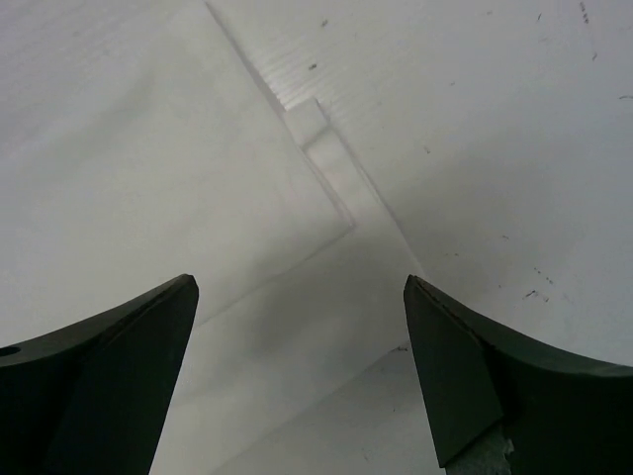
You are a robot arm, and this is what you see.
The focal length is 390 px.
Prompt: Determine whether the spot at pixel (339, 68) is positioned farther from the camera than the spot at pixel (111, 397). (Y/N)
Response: Y.

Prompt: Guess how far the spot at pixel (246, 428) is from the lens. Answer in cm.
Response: Its depth is about 22.3 cm.

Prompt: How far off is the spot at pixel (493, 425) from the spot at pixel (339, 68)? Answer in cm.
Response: Looks like 17.2 cm.

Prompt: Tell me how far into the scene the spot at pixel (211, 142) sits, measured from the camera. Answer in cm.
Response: About 19.6 cm.

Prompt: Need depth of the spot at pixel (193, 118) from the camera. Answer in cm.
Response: 19.4 cm, roughly.

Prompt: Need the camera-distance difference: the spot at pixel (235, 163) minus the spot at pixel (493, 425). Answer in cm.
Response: It's 12.0 cm farther away.

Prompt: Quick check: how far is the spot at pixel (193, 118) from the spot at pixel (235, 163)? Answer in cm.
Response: Just about 3.1 cm.

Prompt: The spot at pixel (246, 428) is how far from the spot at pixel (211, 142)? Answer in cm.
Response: It's about 16.1 cm.

